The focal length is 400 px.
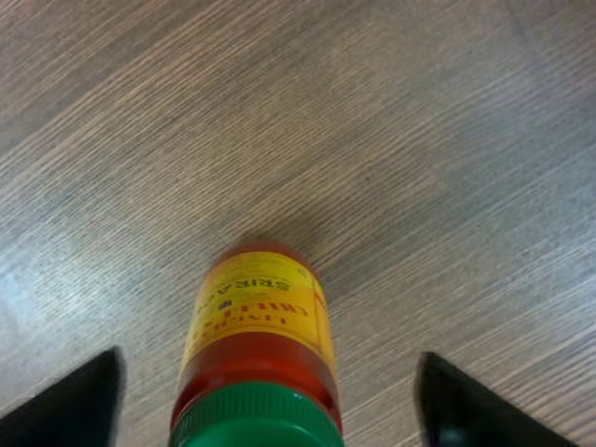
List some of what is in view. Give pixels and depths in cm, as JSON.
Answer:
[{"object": "small orange-red sauce bottle", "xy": [262, 316], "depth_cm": 12.5}]

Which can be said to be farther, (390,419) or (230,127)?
(390,419)

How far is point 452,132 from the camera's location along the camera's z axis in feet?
0.747

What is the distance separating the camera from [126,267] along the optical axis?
8.77 inches

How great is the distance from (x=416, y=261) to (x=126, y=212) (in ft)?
0.548

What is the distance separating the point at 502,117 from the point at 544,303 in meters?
0.112

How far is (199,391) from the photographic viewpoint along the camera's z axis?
0.339 ft

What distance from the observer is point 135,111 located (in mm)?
212

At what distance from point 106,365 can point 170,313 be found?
0.492 feet

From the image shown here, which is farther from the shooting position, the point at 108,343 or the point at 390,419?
the point at 390,419

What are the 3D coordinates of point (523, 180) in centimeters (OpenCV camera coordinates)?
(12.6, -2.4, 23.4)

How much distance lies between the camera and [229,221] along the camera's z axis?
0.735 feet

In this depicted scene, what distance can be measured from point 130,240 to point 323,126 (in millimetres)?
125

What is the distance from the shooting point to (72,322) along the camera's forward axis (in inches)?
8.83

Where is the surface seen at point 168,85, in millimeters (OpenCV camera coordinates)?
(-70, -75, 212)

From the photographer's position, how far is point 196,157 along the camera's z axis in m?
0.218

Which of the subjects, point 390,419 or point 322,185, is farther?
point 390,419

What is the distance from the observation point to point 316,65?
8.55 inches
